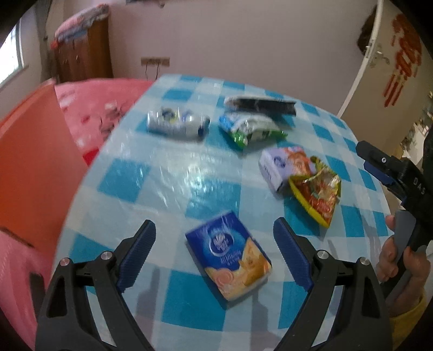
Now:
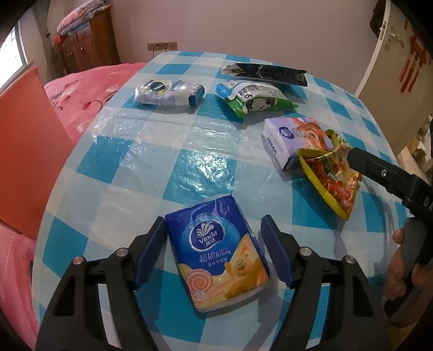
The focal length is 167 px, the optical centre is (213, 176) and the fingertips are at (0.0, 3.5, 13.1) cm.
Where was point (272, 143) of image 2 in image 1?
[268, 170]
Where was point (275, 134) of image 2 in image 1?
[270, 163]
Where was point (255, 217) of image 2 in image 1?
[258, 229]
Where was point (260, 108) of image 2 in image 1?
[257, 139]
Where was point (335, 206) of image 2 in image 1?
[318, 218]
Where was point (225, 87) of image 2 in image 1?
[227, 119]
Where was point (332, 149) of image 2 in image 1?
[315, 173]
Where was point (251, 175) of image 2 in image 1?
[252, 196]
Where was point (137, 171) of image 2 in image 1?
[160, 193]
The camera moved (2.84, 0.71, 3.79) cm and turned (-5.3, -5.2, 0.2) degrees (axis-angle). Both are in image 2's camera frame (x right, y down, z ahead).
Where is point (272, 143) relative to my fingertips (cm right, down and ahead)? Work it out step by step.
Same point in image 1: (268, 170)
Lens distortion: too large to triangulate
Estimated depth ≈ 16.0 cm
Right of the camera ≈ 6.0 cm
Down from the camera ≈ -3.4 cm
From the fingertips = (right, down, depth) − fingertips = (6.0, -3.4, 16.0) − (0.0, 3.5, 13.1) = (6.0, -6.9, 2.9) cm
Would closing now pinch that exact spot? no
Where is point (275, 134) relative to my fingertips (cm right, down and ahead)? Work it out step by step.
Same point in image 1: (270, 163)
Lens distortion: small
Corrected for the turn = (270, 163) rotated by (5.3, 5.2, -0.2) degrees = (288, 146)
Shift in x = 288 − 275 = 13 px
Pixels from centre = 288 − 213 = 75 px
Depth = (focal length × move right − pixels from centre × move ahead) / shift = (167 × 2.84 − 75 × 3.79) / 13 = (474.28 − 284.25) / 13 = 190.03 / 13 = 14.6 cm
Right of the camera ≈ 5.8 cm
Down from the camera ≈ -3.9 cm
From the fingertips = (right, down, depth) − fingertips = (5.8, -3.9, 14.6) − (0.0, 3.5, 13.1) = (5.8, -7.4, 1.5) cm
Would closing now pinch that exact spot? no
